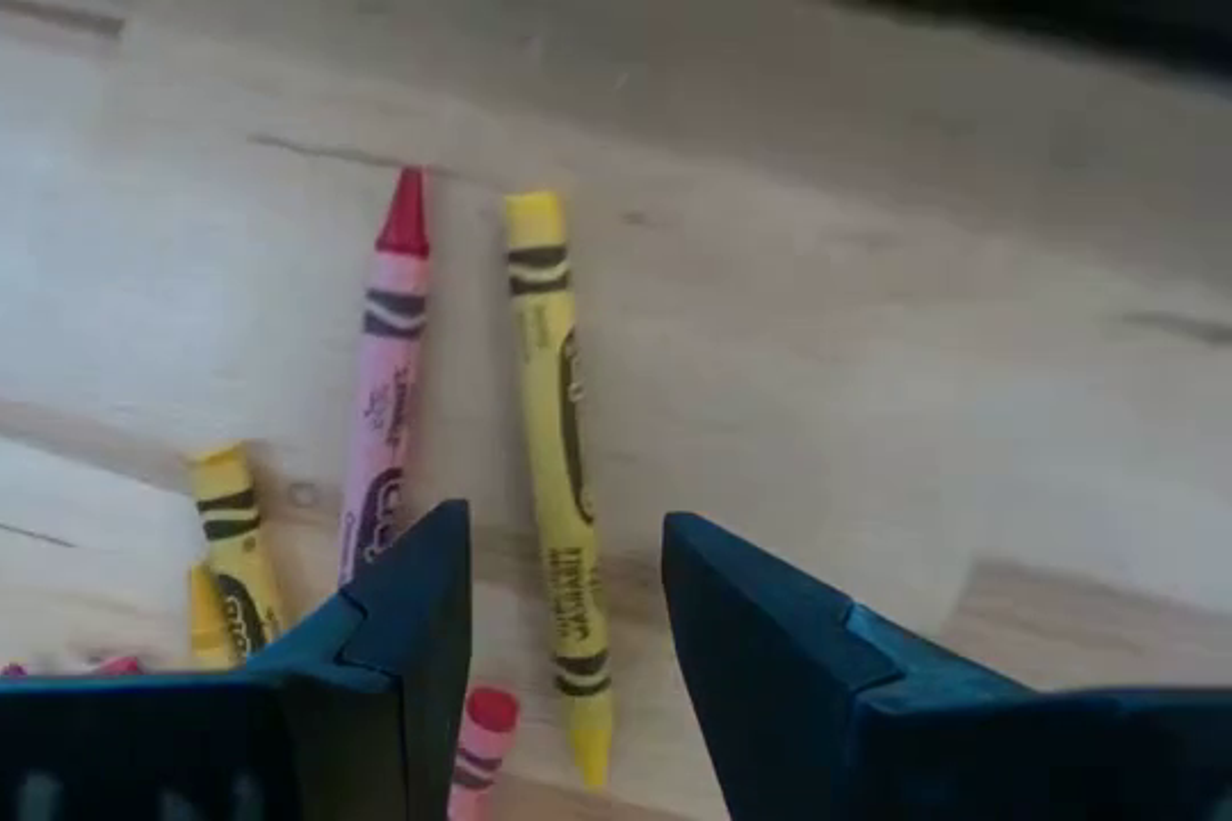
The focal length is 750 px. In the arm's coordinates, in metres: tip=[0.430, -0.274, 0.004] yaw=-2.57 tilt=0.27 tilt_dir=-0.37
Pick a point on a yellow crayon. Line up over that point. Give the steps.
Yellow crayon: pixel (555, 434)
Where the gripper would land: (588, 530)
Offset right in the picture ≈ -0.005 m
Offset up in the picture ≈ 0.014 m
Picture right, in the arm's axes = (cos(yaw), sin(yaw)) = (cos(-2.57), sin(-2.57)) = (-0.841, -0.541)
Picture up, in the arm's axes = (-sin(yaw), cos(yaw)) = (0.541, -0.841)
Move = offset right · picture right + offset up · picture up = -0.005 · (-0.841, -0.541) + 0.014 · (0.541, -0.841) = (0.012, -0.009) m
Target = tip + move = (0.430, -0.274) + (0.012, -0.009) = (0.442, -0.283) m
Distance to move = √(0.012² + (-0.009)²) = 0.015 m
Lined up before moving (within 0.02 m)? 0.015 < 0.02, so yes
